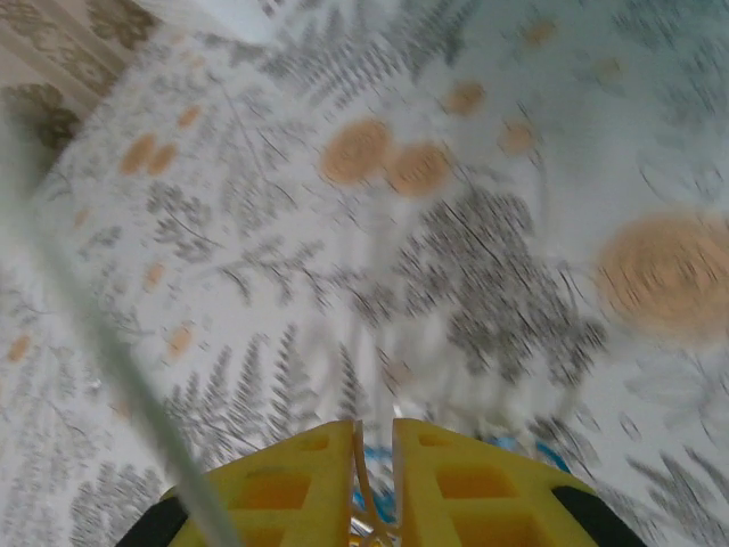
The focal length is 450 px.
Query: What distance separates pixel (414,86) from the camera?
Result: 22.2 cm.
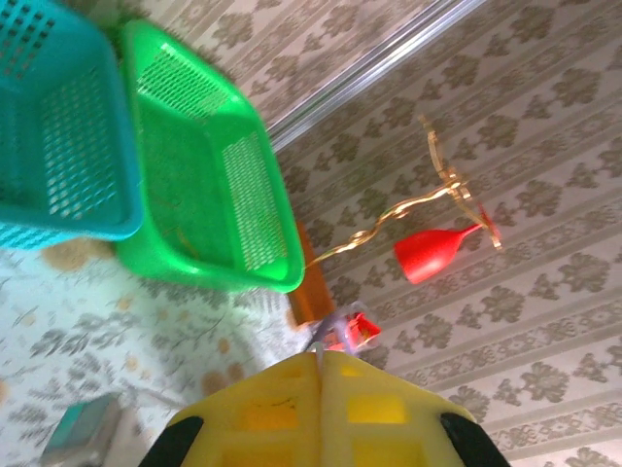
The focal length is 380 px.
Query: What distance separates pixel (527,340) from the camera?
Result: 65.0 cm.
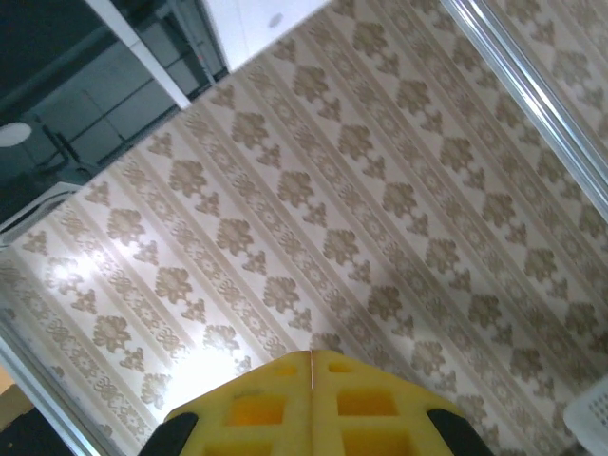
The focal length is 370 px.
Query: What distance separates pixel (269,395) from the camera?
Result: 7.1 cm.
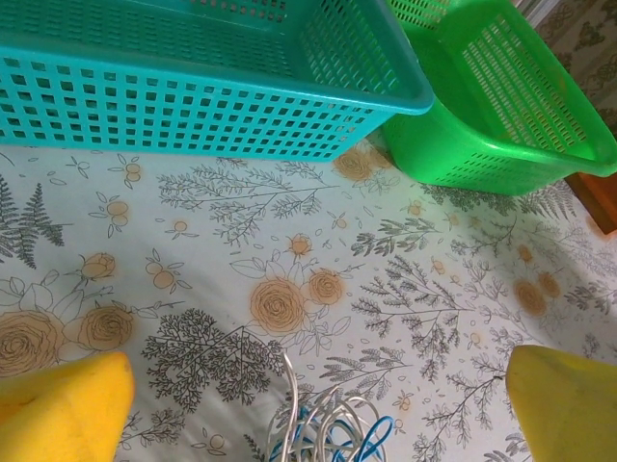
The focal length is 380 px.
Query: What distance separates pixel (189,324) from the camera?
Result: 23.3 cm.
